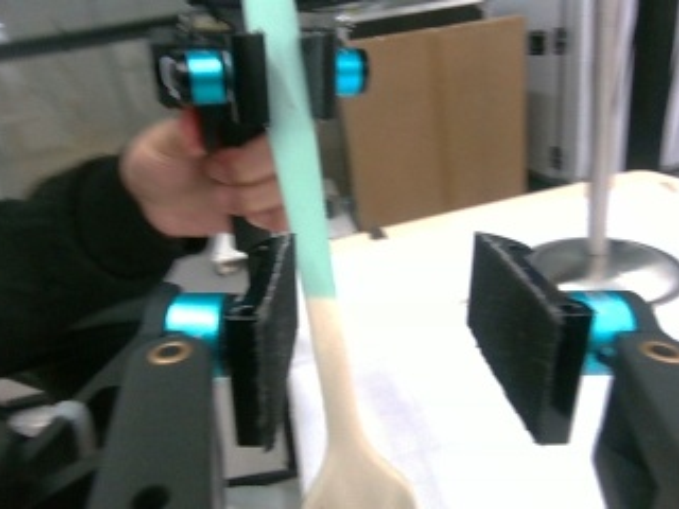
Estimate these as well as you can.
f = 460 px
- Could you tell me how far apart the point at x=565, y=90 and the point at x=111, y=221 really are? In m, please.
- 2.321 m
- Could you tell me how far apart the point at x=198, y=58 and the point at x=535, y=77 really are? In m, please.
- 2.554 m
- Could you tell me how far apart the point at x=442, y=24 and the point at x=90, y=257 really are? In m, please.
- 1.988 m
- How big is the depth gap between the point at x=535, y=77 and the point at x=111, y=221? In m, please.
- 2.051 m
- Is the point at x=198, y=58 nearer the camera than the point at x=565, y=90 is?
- yes
